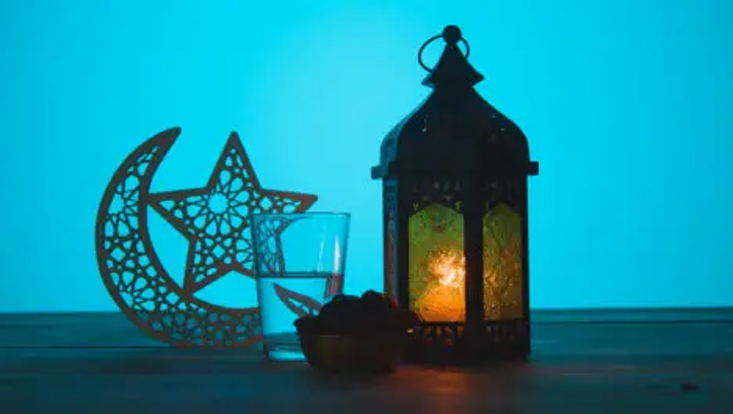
need width of the lantern handle ring seen at (450, 39)
Reply in plain English. -> roughly 0.04 m
Before the grasp: does the glass of water seen at (296, 272) fit within a 0.1 m grip aperture? -> Yep.
Does the ornate metal lantern seen at (459, 218) measure less than 0.2 m from side to side? -> Yep.
Give me the longest visible dimension of the small bowl of dates seen at (356, 334). Reply in plain English. -> It's about 0.09 m long.
